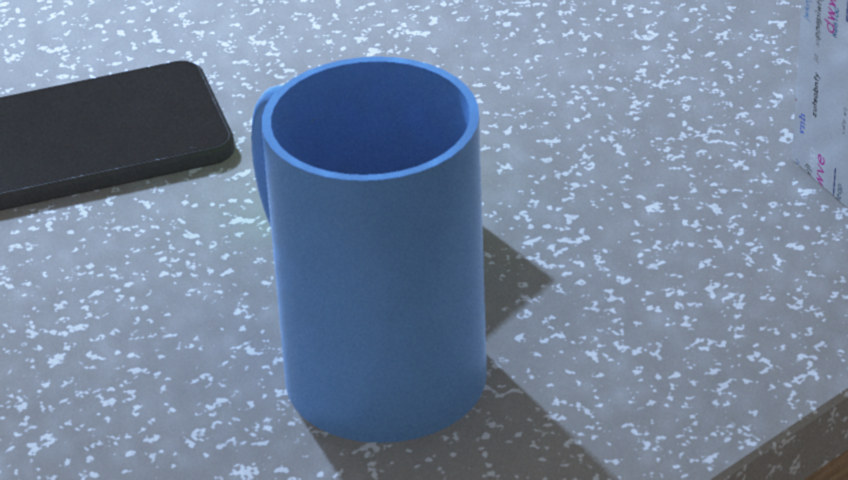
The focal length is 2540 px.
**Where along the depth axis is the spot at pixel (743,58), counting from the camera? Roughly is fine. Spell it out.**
one hundred six centimetres

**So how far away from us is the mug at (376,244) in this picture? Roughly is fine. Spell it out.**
eighty-three centimetres

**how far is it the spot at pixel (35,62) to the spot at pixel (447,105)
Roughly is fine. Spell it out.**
twenty-eight centimetres

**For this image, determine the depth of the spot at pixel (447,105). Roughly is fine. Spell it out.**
eighty-six centimetres

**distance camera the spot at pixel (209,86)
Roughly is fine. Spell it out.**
one hundred four centimetres

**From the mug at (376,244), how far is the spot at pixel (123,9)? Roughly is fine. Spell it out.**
thirty-two centimetres

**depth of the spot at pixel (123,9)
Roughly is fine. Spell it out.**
one hundred eleven centimetres

